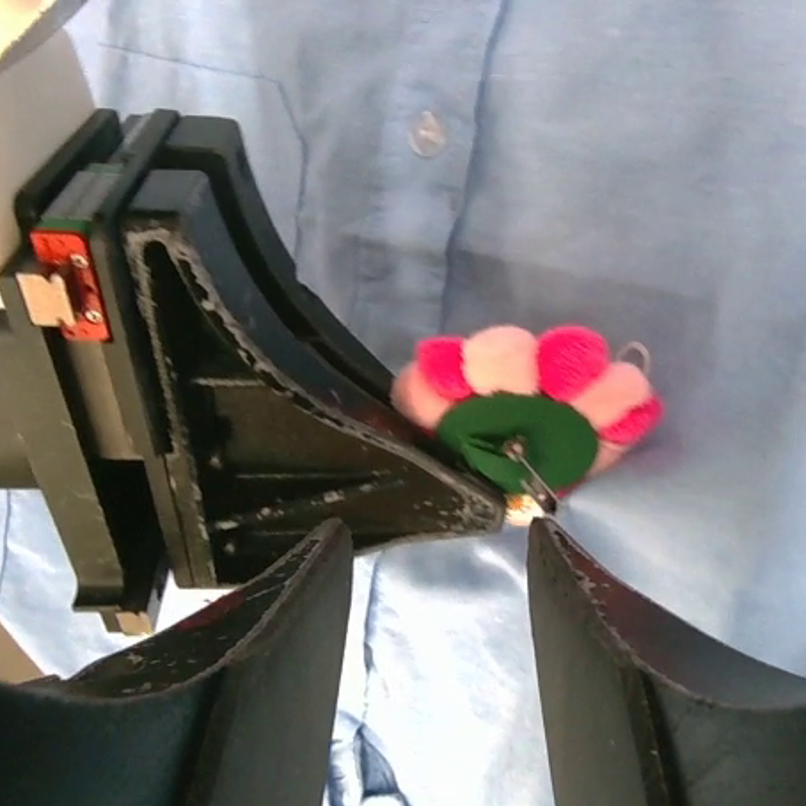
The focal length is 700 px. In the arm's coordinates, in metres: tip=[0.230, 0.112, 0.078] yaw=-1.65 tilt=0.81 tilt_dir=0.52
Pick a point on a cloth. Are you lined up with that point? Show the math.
Cloth: pixel (769, 194)
Going straight down, the gripper lands at: (549, 461)
Offset right in the image: about 0.052 m
Offset up in the image: about 0.071 m
Image right, in the arm's axes = (cos(yaw), sin(yaw)) = (cos(-1.65), sin(-1.65)) = (-0.079, -0.997)
Image up, in the arm's axes = (-sin(yaw), cos(yaw)) = (0.997, -0.079)
Move = offset right * image right + offset up * image up = 0.052 * (-0.079, -0.997) + 0.071 * (0.997, -0.079) = (0.067, -0.057) m
Target = tip + move = (0.230, 0.112) + (0.067, -0.057) = (0.297, 0.055) m
Length of the move = sqrt(0.067^2 + (-0.057)^2) = 0.088 m
Lined up (within 0.02 m)? 0.088 >= 0.02, so no
